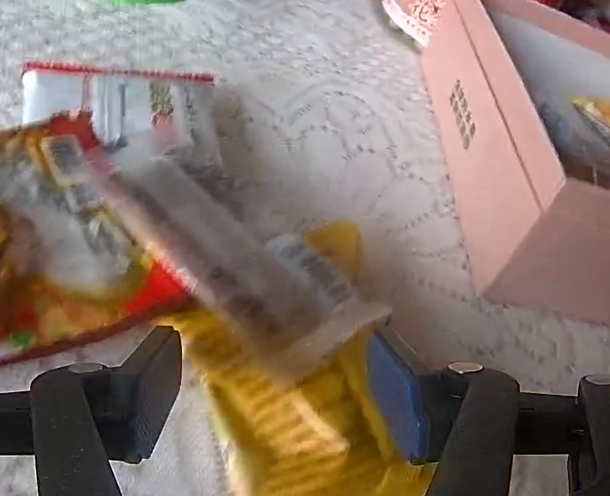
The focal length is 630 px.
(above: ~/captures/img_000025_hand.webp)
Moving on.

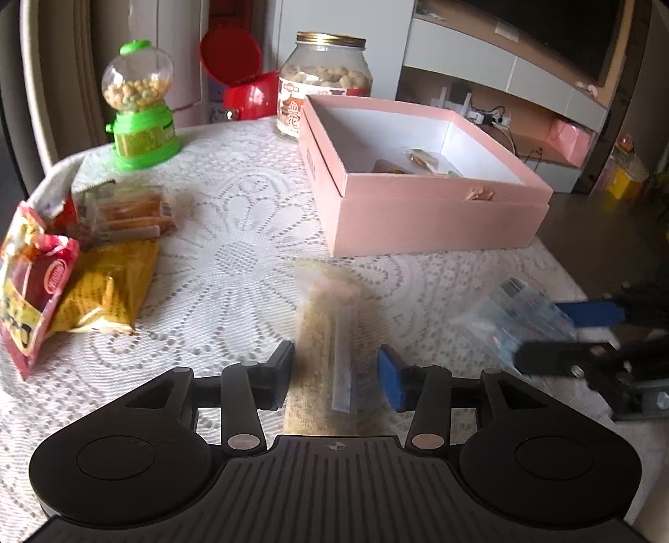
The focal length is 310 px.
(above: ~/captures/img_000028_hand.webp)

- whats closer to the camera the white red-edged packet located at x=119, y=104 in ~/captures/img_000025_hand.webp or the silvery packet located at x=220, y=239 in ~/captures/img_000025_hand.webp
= silvery packet
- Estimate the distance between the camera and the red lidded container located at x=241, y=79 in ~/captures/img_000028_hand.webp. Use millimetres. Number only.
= 666
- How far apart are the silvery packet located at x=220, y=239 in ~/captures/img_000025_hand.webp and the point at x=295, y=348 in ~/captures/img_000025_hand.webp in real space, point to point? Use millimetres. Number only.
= 44
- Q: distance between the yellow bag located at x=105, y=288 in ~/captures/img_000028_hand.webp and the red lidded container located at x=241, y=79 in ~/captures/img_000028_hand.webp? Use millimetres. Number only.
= 738
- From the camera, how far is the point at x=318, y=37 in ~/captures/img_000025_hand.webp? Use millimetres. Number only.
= 366
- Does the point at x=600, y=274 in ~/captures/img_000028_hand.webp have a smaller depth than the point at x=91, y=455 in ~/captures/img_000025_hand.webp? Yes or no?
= No
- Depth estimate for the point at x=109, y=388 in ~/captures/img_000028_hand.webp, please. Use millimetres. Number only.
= 129
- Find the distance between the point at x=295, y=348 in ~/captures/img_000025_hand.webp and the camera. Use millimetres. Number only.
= 170
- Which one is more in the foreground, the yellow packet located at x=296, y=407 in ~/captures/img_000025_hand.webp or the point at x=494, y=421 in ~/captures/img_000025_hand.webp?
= point at x=494, y=421 in ~/captures/img_000025_hand.webp
